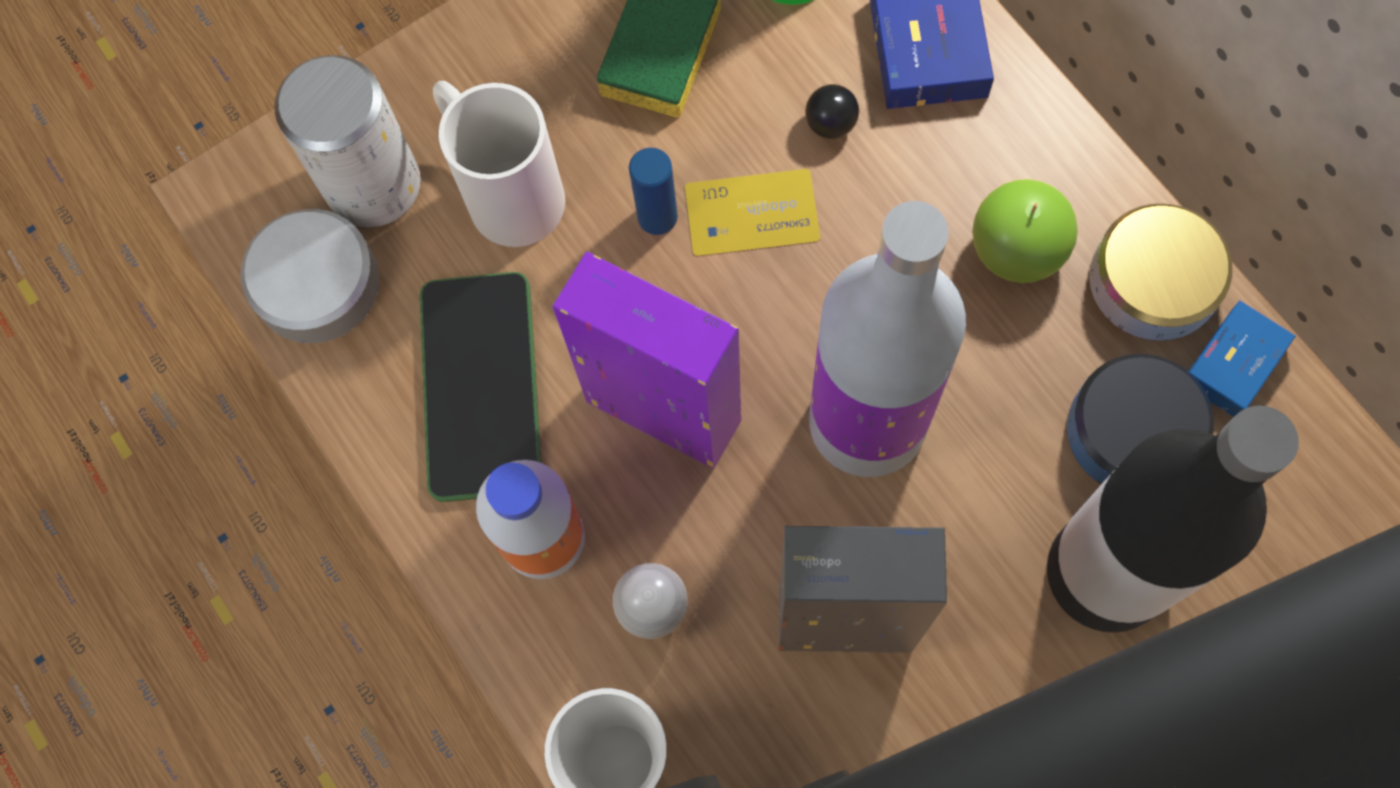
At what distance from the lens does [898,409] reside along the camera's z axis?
0.824 m

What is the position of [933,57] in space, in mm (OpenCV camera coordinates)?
(158, -227, 1022)

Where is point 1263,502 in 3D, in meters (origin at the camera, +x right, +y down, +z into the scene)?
(0.278, 0.054, 0.746)

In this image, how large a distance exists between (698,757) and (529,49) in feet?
1.643

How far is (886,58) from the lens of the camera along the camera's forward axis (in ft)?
3.357

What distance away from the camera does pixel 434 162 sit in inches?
41.00

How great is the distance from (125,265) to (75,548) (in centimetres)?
34.4

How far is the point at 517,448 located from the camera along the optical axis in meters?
0.969

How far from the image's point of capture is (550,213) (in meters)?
1.001

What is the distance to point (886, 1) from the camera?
1.036 m

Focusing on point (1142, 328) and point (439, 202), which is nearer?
point (1142, 328)

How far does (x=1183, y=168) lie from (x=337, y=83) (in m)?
0.663

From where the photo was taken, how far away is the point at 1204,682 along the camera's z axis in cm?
39.9

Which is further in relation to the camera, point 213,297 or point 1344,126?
point 213,297

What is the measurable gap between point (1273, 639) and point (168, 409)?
1548mm

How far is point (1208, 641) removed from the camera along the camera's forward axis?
412 millimetres

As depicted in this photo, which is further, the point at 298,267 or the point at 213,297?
the point at 213,297

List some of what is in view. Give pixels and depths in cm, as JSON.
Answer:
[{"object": "can", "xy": [348, 139], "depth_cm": 91.5}]
